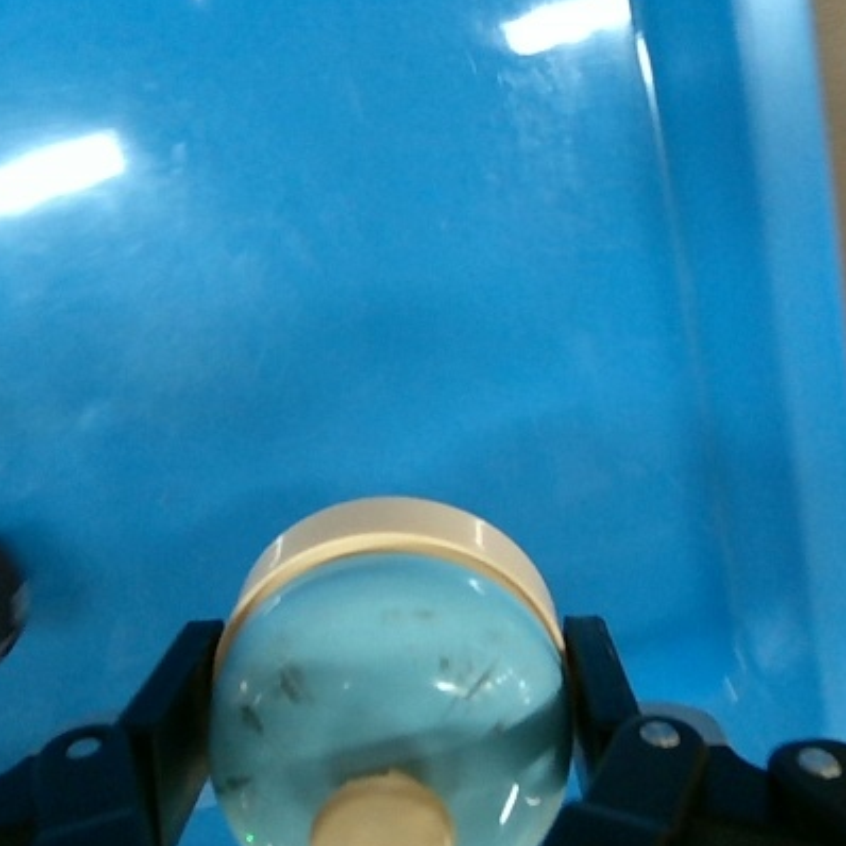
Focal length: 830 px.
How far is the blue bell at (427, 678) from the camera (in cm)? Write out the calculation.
Actual size: about 5.4 cm
Opposite edges: (213, 678), (566, 678)
Size in the image = 566 - 213 = 353 px
Distance from the camera = focal length * actual size / size in the image = 830 * 5.4 / 353 = 12.7 cm
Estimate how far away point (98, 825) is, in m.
0.089
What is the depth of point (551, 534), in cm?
20.1
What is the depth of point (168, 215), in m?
0.185
